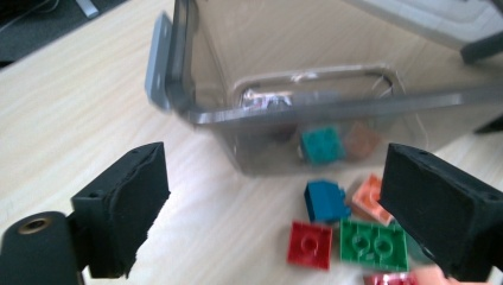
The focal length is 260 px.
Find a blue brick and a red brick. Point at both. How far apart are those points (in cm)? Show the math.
Blue brick: at (325, 200), depth ≈ 20.6 cm
Red brick: at (309, 244), depth ≈ 20.2 cm
Gap across the image ≈ 3.6 cm
Depth gap = 20.6 - 20.2 = 0.4 cm
Total distance = √(gap across the image² + depth gap²) = √(3.6² + 0.4²) = 3.6 cm
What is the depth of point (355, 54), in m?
0.319
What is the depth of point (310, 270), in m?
0.210
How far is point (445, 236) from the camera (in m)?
0.068
